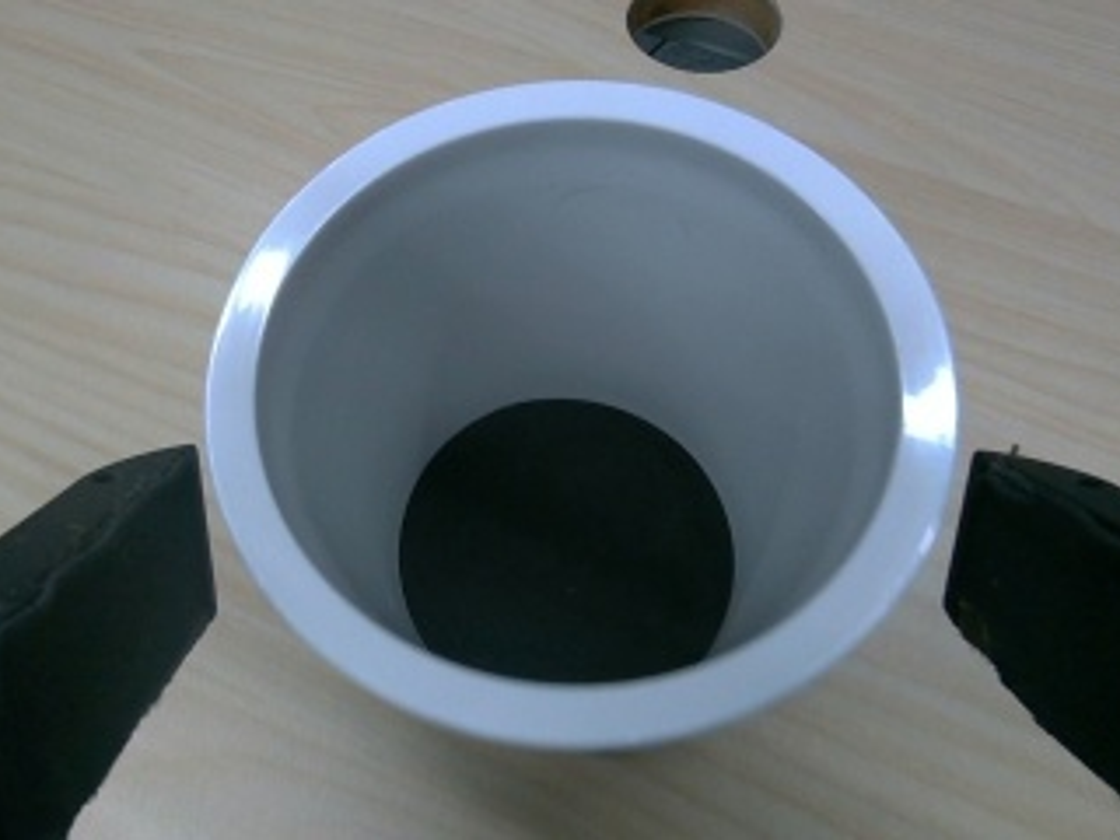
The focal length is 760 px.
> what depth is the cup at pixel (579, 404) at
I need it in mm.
~187 millimetres.
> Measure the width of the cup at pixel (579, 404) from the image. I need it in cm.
~10.5 centimetres.
